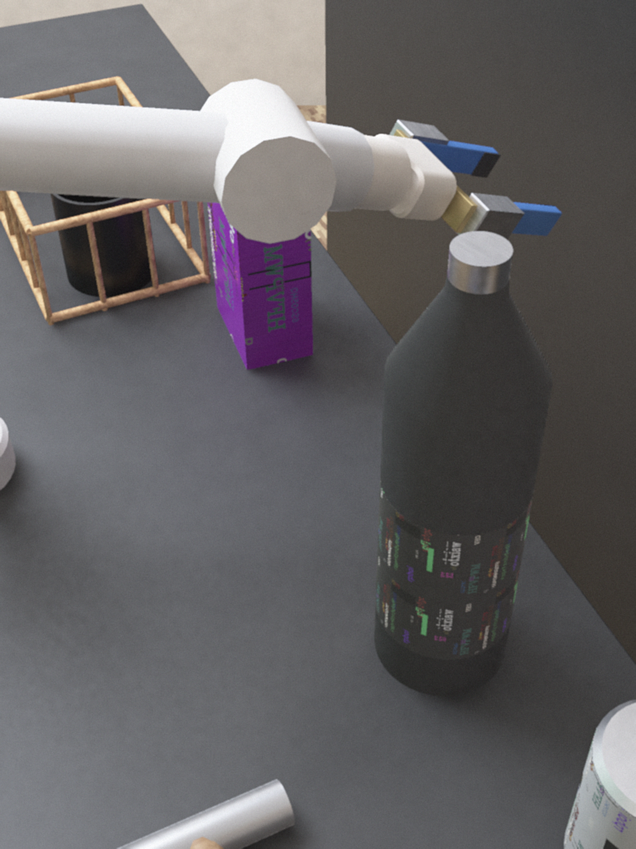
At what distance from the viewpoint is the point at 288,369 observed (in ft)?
3.081

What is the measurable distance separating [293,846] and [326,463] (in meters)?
0.312

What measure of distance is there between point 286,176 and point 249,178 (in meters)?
0.022

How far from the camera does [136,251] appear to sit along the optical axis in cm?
100.2

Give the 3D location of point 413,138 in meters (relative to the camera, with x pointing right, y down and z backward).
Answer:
(0.068, -0.204, -0.776)

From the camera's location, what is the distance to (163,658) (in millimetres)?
721

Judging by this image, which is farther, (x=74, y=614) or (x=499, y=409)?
(x=74, y=614)

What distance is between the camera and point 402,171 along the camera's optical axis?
27.88 inches

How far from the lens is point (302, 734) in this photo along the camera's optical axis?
678 millimetres

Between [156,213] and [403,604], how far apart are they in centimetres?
61.6

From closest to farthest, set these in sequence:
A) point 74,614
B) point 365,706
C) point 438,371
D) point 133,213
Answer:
1. point 438,371
2. point 365,706
3. point 74,614
4. point 133,213

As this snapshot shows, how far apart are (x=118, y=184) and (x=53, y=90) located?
0.541 m

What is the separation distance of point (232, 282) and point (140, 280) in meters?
0.151

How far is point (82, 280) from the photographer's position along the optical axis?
39.88 inches

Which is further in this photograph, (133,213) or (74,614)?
(133,213)

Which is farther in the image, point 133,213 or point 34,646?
point 133,213

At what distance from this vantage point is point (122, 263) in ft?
3.279

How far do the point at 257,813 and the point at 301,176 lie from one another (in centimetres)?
36.4

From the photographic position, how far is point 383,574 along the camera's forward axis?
25.95 inches

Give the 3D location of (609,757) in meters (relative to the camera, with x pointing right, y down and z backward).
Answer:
(0.145, 0.166, -0.543)

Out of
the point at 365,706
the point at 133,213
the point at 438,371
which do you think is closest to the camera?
the point at 438,371

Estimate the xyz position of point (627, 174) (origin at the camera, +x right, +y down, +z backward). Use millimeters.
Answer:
(300, -242, -1055)

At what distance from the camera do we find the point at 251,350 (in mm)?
925
